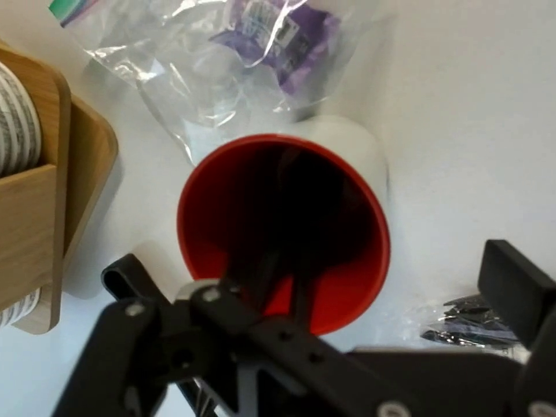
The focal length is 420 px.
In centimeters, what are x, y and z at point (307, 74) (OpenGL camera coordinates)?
(1.7, 7.7, -24.2)

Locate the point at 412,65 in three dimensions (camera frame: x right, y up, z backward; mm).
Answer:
(74, 79, -233)

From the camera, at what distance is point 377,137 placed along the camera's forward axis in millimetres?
252

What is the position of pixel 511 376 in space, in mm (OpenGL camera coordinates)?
(48, -35, -87)

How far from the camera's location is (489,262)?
152 millimetres

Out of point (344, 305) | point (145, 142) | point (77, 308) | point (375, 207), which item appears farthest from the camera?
point (77, 308)

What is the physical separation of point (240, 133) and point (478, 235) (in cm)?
16.1

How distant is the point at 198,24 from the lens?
0.25 m

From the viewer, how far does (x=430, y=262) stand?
26.8 centimetres

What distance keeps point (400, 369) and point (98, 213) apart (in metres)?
0.30

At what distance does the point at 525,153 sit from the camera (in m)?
0.23

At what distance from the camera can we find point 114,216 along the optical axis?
0.33 m

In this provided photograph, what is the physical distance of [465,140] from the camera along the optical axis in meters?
0.24

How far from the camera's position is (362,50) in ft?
0.78

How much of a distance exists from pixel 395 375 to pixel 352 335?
8.83 inches

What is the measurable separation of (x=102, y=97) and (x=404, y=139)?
20.6cm

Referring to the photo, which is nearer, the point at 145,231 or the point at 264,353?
the point at 264,353

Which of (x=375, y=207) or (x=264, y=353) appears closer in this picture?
(x=264, y=353)

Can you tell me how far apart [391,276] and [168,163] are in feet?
0.56

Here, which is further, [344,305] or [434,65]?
[434,65]

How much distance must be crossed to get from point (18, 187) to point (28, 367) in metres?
0.26

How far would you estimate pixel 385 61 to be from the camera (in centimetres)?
23.6

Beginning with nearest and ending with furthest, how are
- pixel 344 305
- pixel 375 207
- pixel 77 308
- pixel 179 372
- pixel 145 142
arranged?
pixel 179 372, pixel 375 207, pixel 344 305, pixel 145 142, pixel 77 308
